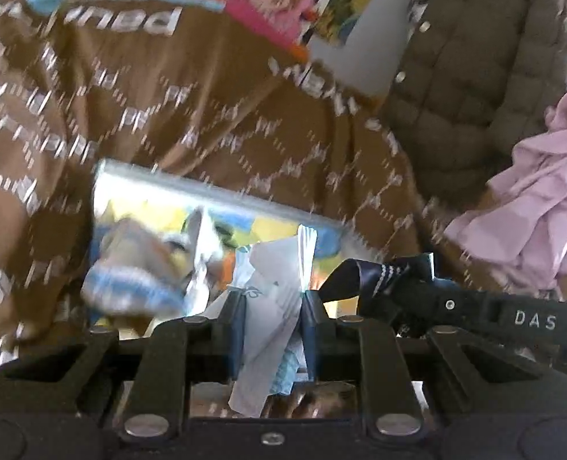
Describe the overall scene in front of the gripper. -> A black gripper is holding a piece of white and pale blue material above a light-rimmed container with crumpled items in it. The container rests on brown fabric printed with white lettering and patterns. A dark quilted item and some pink fabric are off to the right.
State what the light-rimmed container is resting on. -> The container is on brown fabric with a white printed pattern.
Where along the depth axis is the spot at (504, 126), counting from the camera (millimeters)? Leave out the unit. -> 783
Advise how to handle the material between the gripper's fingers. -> Keep a gentle but steady grip on it, since it is thin and floppy and could slip or snag.
The spot at (504, 126) is how far from the tray @ (177, 183) (millimeters)? Leave out the unit. -> 673
